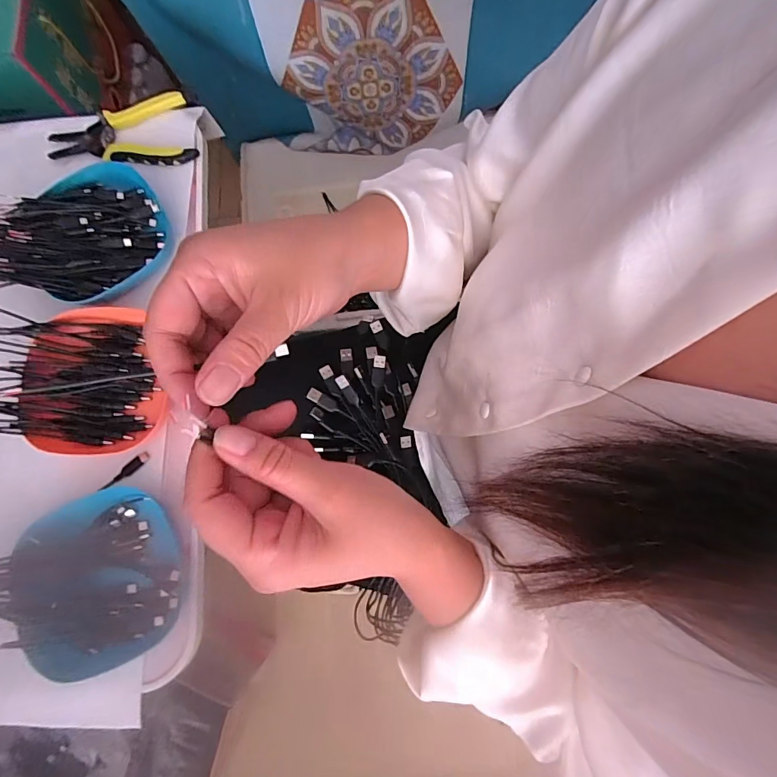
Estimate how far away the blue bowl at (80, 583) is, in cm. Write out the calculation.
Opposite edges: (92, 493), (91, 678)
Real size across the view ≈ 15.8 cm
Size in the image = √((92 - 91)² + (678 - 493)²) = 185 px
Focal length ≈ 430 px
Distance = focal length · real size / size in the image = 430 · 15.8 / 185 = 36.7 cm
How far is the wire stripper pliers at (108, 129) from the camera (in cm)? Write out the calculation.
Opposite edges: (47, 139), (189, 107)
Real size across the view ≈ 16.1 cm
Size in the image = √((189 - 47)² + (139 - 107)²) = 146 px
Distance = focal length · real size / size in the image = 430 · 16.1 / 146 = 47.4 cm
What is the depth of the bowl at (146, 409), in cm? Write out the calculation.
Opposite edges: (96, 306), (96, 456)
Real size across the view ≈ 14.3 cm
Size in the image = 456 - 306 = 150 px
Distance = focal length · real size / size in the image = 430 · 14.3 / 150 = 41.0 cm
